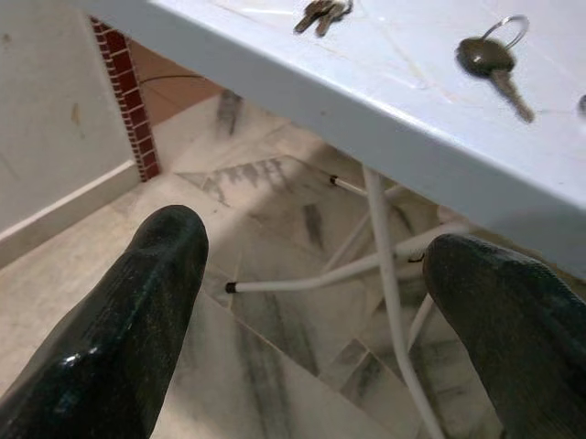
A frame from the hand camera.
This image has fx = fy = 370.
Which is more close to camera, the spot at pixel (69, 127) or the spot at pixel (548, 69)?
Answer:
The spot at pixel (548, 69) is nearer.
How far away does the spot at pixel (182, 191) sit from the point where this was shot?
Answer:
The depth is 110.0 cm.
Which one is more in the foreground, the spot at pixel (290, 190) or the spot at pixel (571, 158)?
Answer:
The spot at pixel (571, 158), by the look of it.
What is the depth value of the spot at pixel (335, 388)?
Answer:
83.3 cm or so.
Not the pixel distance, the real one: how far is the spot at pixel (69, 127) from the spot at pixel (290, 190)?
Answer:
Around 59.9 cm, point to point.
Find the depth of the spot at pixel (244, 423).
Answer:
Its depth is about 78.7 cm.
